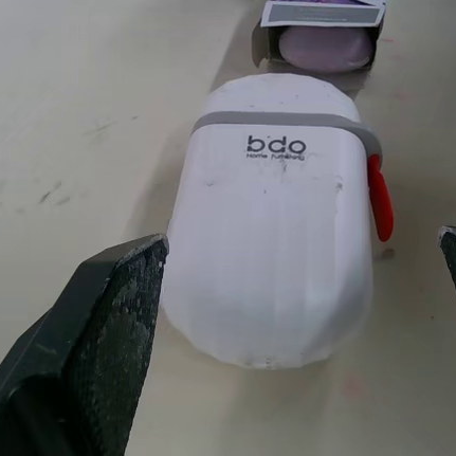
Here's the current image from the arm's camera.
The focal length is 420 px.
Question: is the lilac soap bar thinner than 40 millimeters across
Answer: Yes.

Question: How long is the lilac soap bar, as best you can tell? Tell me briefly.
Answer: Probably 48 millimeters.

